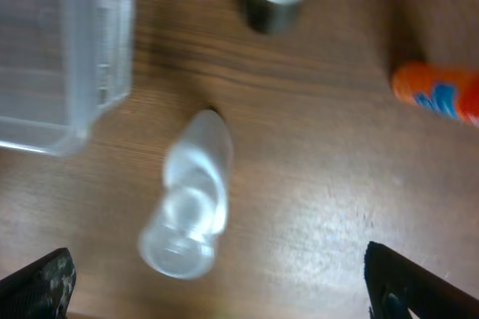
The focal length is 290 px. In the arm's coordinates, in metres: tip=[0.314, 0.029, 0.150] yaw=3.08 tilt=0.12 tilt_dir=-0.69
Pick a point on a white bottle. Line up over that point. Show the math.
White bottle: pixel (184, 229)
Where the gripper would land: (219, 186)
Offset right in the picture ~ -0.014 m
Offset up in the picture ~ -0.010 m
Picture right, in the arm's axes = (cos(yaw), sin(yaw)) = (cos(3.08), sin(3.08)) = (-0.998, 0.062)
Picture up, in the arm's axes = (-sin(yaw), cos(yaw)) = (-0.062, -0.998)
Move = offset right * picture right + offset up * picture up = -0.014 * (-0.998, 0.062) + (-0.010) * (-0.062, -0.998) = (0.015, 0.009) m
Target = tip + move = (0.314, 0.029) + (0.015, 0.009) = (0.329, 0.038) m
Distance to move = sqrt(0.015**2 + 0.009**2) = 0.017 m
Already lined up (within 0.02 m)? 0.017 < 0.02, so yes
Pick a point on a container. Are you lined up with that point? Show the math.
Container: pixel (29, 57)
Where the gripper would land: (219, 186)
Offset right in the picture ~ -0.167 m
Offset up in the picture ~ 0.062 m
Picture right, in the arm's axes = (cos(yaw), sin(yaw)) = (cos(3.08), sin(3.08)) = (-0.998, 0.062)
Picture up, in the arm's axes = (-sin(yaw), cos(yaw)) = (-0.062, -0.998)
Move = offset right * picture right + offset up * picture up = -0.167 * (-0.998, 0.062) + 0.062 * (-0.062, -0.998) = (0.163, -0.072) m
Target = tip + move = (0.314, 0.029) + (0.163, -0.072) = (0.477, -0.043) m
Distance to move = sqrt(0.163**2 + (-0.072)**2) = 0.178 m
Lined up (within 0.02 m)? 0.178 >= 0.02, so no
